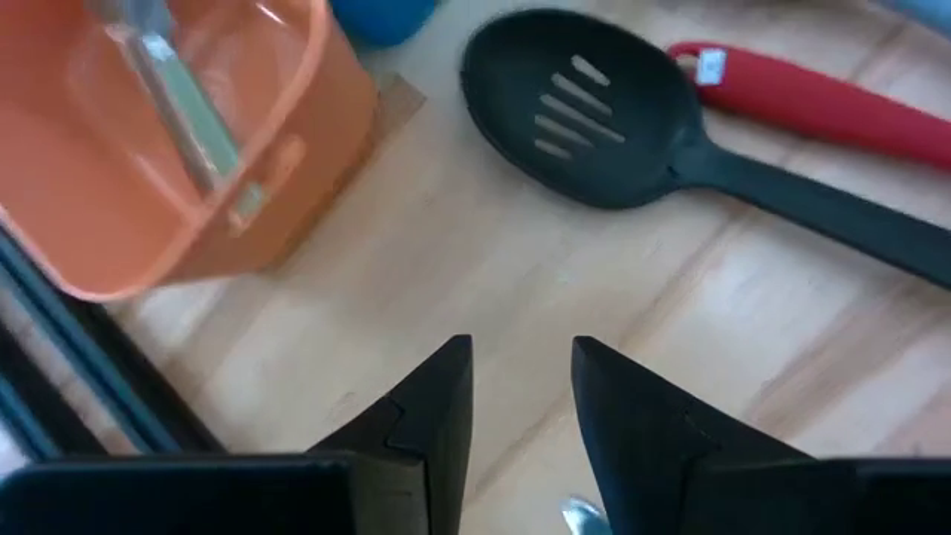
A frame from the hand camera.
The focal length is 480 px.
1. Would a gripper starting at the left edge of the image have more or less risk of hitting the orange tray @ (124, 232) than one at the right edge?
more
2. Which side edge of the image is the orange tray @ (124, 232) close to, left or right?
left
